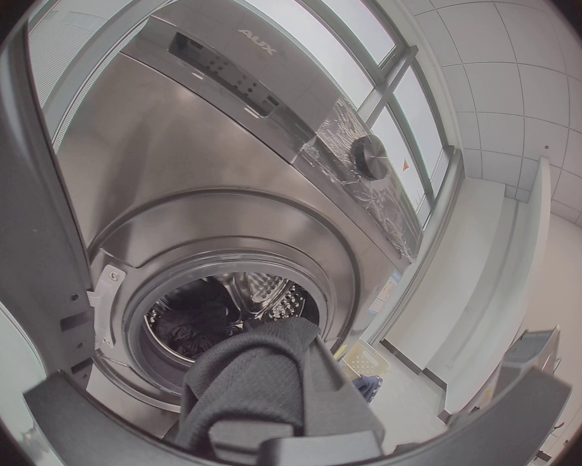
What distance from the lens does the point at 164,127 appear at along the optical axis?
0.108 m

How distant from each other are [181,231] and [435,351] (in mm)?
2673

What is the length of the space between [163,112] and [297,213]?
0.166 meters

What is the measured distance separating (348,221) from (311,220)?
5.2 cm

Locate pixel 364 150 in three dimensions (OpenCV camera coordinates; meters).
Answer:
(0.085, -0.096, 0.180)

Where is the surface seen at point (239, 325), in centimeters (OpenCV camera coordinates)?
(-18.5, 33.0, 55.5)

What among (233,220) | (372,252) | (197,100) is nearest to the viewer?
(197,100)

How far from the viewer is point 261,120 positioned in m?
0.138

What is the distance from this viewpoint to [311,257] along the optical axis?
0.227m

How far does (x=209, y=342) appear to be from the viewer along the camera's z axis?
1.197ft

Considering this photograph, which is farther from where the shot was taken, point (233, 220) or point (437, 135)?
point (437, 135)

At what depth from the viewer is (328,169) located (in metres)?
0.180

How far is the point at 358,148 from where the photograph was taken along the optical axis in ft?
0.603

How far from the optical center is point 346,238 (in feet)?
0.748

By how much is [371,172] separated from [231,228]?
0.173 metres

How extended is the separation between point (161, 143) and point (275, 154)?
0.332 feet

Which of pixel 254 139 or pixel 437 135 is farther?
pixel 437 135

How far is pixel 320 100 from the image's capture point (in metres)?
0.153

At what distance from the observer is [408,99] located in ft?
3.938

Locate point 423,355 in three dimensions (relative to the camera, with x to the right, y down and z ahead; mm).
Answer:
(1641, 1518, 1490)

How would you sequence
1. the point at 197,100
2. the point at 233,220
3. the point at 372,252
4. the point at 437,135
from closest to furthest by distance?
the point at 197,100 → the point at 233,220 → the point at 372,252 → the point at 437,135

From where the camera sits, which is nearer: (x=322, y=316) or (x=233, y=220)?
(x=233, y=220)

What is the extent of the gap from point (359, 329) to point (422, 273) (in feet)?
6.933
